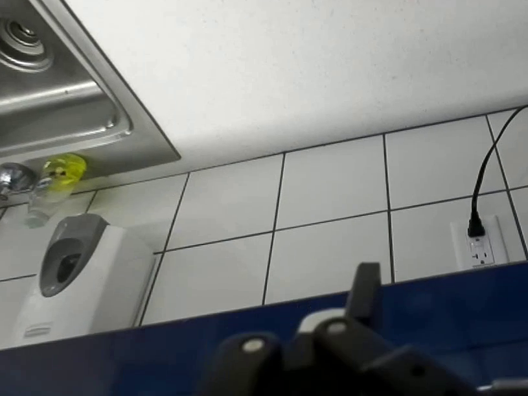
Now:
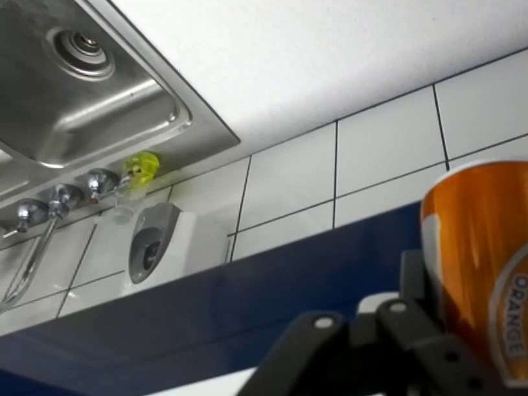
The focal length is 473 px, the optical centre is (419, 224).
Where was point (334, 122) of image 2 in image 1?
[282, 154]
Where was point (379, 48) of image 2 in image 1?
[338, 94]
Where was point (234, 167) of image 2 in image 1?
[169, 182]
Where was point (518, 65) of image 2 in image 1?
[464, 132]
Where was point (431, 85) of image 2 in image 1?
[382, 134]
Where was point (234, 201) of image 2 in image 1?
[165, 218]
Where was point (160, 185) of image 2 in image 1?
[83, 189]
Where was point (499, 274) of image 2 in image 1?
out of view
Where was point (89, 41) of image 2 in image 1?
[28, 30]
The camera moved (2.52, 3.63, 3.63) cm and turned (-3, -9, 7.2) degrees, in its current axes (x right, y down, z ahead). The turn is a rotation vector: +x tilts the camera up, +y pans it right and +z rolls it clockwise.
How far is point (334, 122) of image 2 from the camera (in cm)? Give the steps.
Match in image 1: (282, 154)
Lens distortion: small
Corrected for the turn = (282, 154) rotated by (3, 9, -7.2) degrees = (350, 144)
Shift in y = 144 − 122 = 22 px
Pixels from centre = 144 − 224 = -80 px
Depth = (focal length × move down − pixels from centre × move ahead) ÷ shift = (473 × 3.63 − (-80) × 3.63) ÷ 22 = (1716.99 − (-290.4)) ÷ 22 = 2007.39 ÷ 22 = 91.2 cm
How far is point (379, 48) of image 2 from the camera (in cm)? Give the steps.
Match in image 1: (338, 94)
Lens distortion: small
Corrected for the turn = (338, 94) rotated by (3, 9, -7.2) degrees = (395, 76)
Shift in y = 76 − 48 = 28 px
Pixels from centre = 76 − 224 = -148 px
Depth = (focal length × move down − pixels from centre × move ahead) ÷ shift = (473 × 3.63 − (-148) × 3.63) ÷ 28 = (1716.99 − (-537.24)) ÷ 28 = 2254.23 ÷ 28 = 80.5 cm
